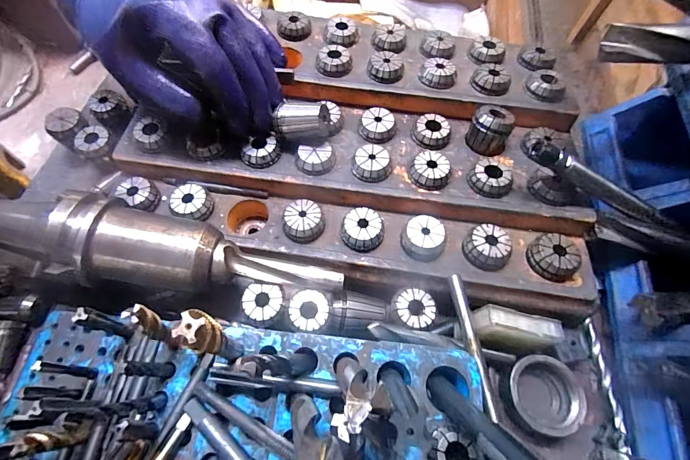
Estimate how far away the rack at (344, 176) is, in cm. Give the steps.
Opposite edges: (127, 132), (595, 301)
Real span: about 41.3 cm
Span in pixels = sqrt((595 - 127)^2 + (301 - 132)^2) = 498 px
Focal length: about 370 px
Distance from the camera = focal length * real span / span in pixels = 370 * 41.3 / 498 = 30.7 cm
